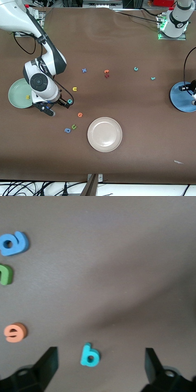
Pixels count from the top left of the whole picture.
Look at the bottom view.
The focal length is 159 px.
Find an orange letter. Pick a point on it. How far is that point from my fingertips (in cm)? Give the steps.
Where the fingertips would meet: at (102, 352), depth ~ 16.4 cm
Orange letter: at (15, 332), depth ~ 21.1 cm
Forward = object depth - fingertip depth = 21.1 - 16.4 = 4.7 cm
Right of the fingertips ~ -12.1 cm
Down from the fingertips ~ -0.8 cm
Total distance = sqrt(forward**2 + right**2 + down**2) = sqrt(4.7**2 + (-12.1)**2 + (-0.8)**2) = 13.0 cm
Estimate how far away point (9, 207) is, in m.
0.190
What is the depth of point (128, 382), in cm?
23.9
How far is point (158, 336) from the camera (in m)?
0.225
